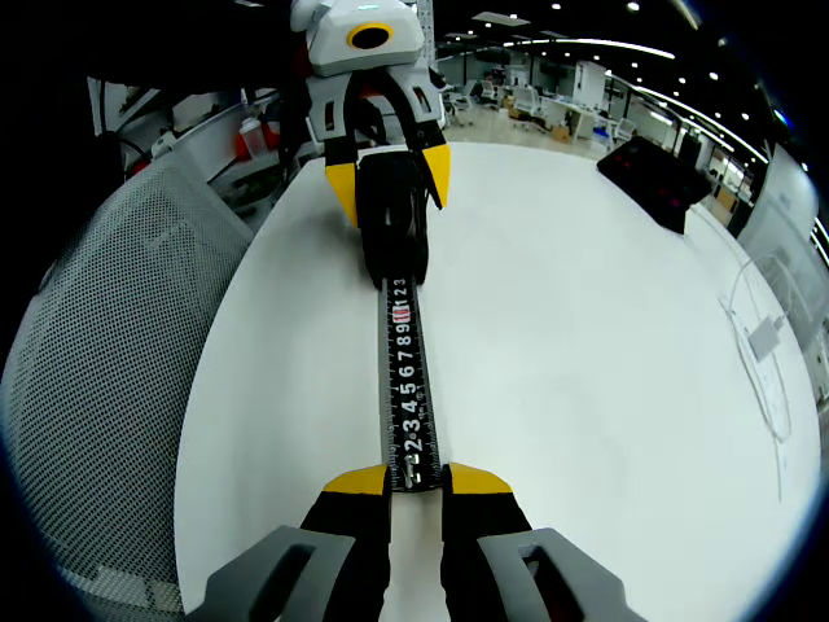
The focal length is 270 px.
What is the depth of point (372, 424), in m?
0.140
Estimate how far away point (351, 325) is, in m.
0.178
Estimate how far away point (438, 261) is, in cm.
21.1
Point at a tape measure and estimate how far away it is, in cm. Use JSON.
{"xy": [412, 456], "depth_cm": 11.7}
